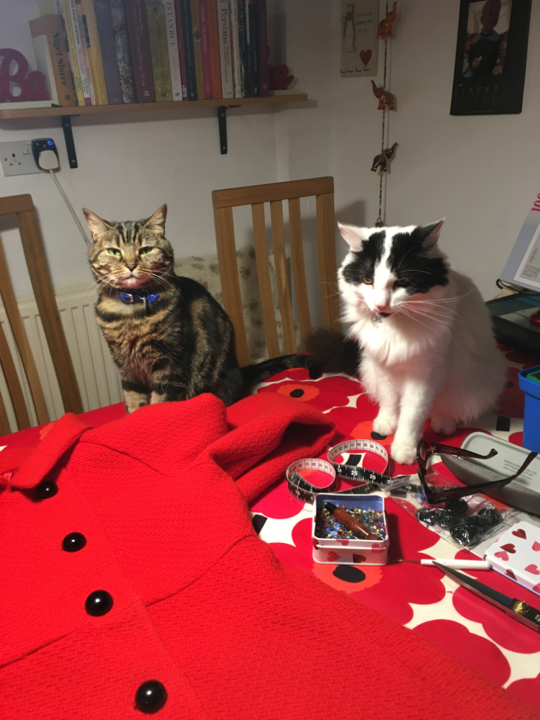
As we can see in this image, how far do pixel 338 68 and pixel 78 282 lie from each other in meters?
1.34

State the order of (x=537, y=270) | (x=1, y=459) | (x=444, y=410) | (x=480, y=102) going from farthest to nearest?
(x=480, y=102) → (x=537, y=270) → (x=444, y=410) → (x=1, y=459)

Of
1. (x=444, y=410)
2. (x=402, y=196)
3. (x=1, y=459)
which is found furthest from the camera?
(x=402, y=196)

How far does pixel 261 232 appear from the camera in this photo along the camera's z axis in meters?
1.59

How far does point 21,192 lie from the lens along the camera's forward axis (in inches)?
70.8

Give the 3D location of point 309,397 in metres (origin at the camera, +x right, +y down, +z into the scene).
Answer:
(0.09, 0.09, 1.25)

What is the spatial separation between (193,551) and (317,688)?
231 millimetres

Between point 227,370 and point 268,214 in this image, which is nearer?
point 227,370

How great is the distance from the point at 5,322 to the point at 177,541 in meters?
1.45

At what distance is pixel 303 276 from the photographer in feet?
5.65

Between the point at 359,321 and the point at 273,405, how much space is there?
0.80ft

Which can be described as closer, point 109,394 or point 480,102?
point 480,102

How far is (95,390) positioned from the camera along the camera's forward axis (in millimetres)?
2156

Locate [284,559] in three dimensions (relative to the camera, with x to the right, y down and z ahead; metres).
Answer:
(0.02, 0.29, 0.77)

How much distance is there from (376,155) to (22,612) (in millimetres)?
1934

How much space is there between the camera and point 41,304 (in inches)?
65.4

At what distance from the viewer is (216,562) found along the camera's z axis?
0.68 meters

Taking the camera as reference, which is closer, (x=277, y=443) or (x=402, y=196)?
(x=277, y=443)

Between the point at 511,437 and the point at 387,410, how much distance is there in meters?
0.25

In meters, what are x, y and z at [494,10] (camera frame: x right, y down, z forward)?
(0.63, -0.98, 1.47)

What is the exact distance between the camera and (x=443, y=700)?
53 cm

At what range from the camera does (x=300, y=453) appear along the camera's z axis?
3.16ft

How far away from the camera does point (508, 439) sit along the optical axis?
1070 mm
